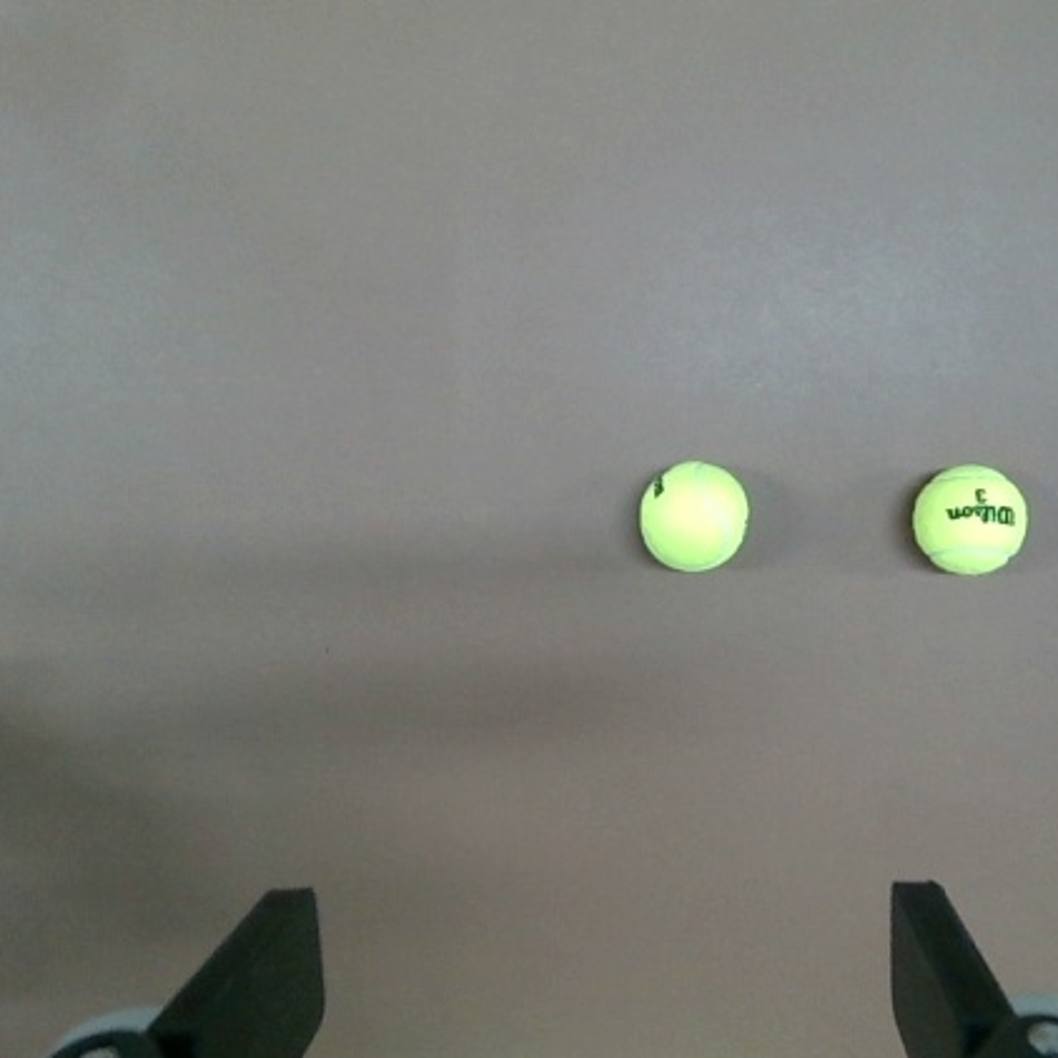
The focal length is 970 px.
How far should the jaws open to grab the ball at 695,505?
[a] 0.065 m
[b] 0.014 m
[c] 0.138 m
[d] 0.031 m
a
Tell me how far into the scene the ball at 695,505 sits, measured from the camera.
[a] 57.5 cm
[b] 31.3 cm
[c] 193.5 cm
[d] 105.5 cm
a
